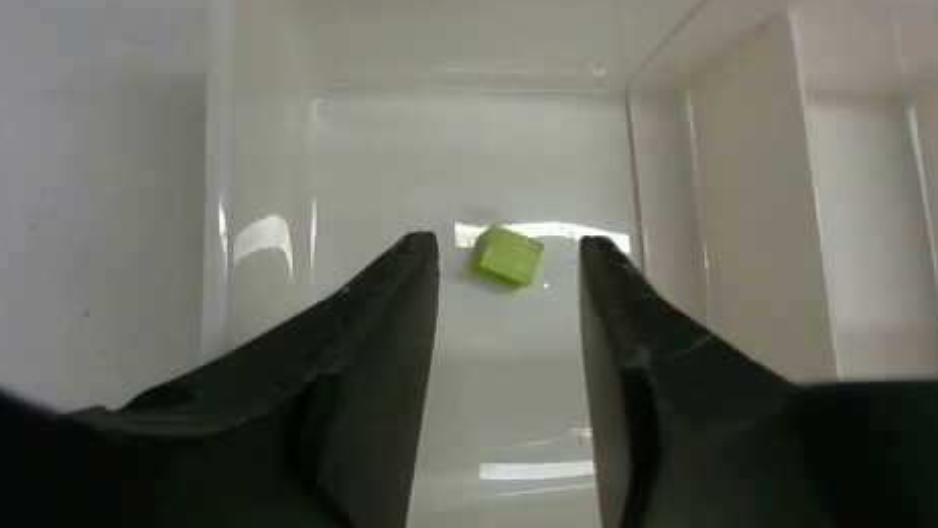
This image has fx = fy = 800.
The sideways direction that takes the gripper away from the white container tray at (x=890, y=82) is left.
Carrying the white container tray at (x=890, y=82) to the lime green lego at (x=506, y=254) means a horizontal move to the left in the frame.
In this shot, the vertical image direction of the lime green lego at (x=506, y=254) with respect to the white container tray at (x=890, y=82) is down.
